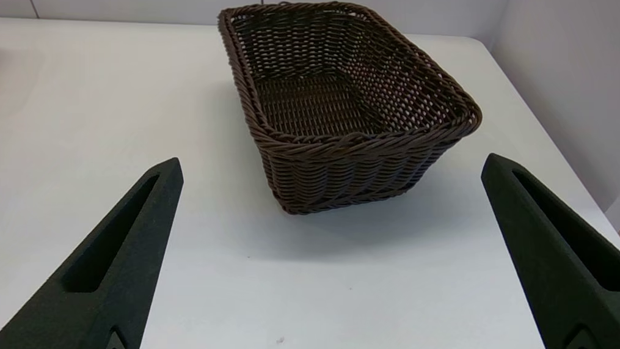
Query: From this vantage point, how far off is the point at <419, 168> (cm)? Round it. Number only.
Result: 33
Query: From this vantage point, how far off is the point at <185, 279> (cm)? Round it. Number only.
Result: 29
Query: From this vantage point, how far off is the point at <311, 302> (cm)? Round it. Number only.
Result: 28
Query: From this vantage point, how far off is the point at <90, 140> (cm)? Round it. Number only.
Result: 41
